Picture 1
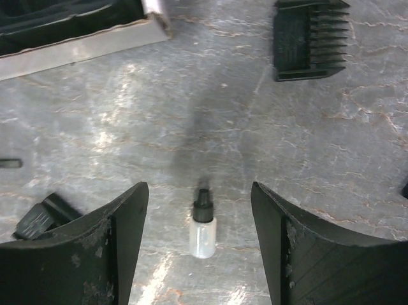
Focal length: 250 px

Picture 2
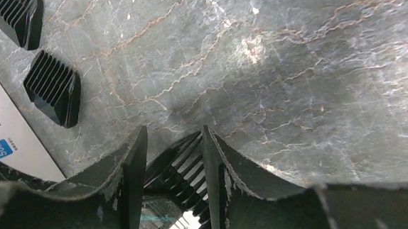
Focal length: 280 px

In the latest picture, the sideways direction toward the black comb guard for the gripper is left.
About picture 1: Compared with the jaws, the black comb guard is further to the right in the image.
